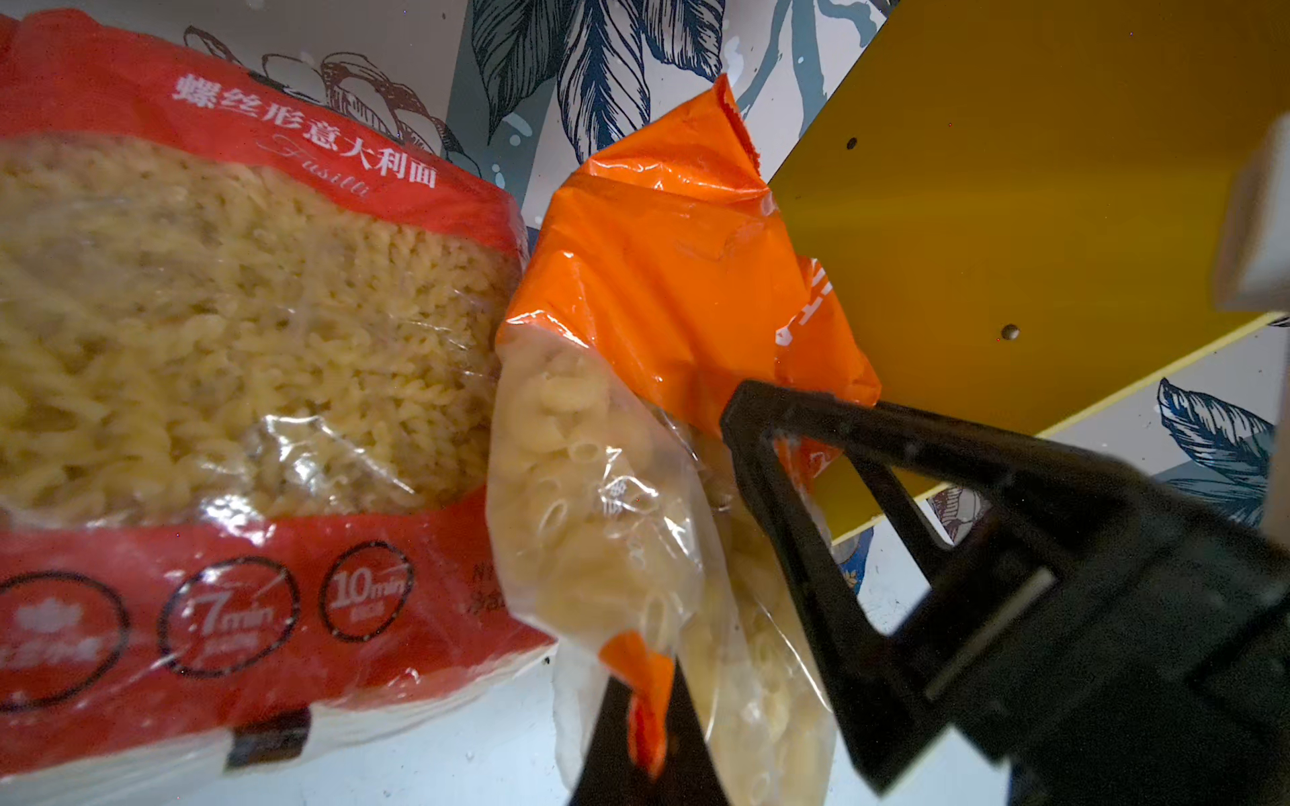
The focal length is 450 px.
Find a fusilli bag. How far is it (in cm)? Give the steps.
Position in the image: (262, 273)
Opposite edges: (275, 91), (275, 757)
Span in pixels = 757 − 91 = 666 px
True span ≈ 18.6 cm
Distance from the camera = focal length × true span ÷ span in pixels = 450 × 18.6 ÷ 666 = 12.6 cm
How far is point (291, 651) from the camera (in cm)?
9.4
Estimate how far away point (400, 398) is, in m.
0.127
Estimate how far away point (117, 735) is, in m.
0.081
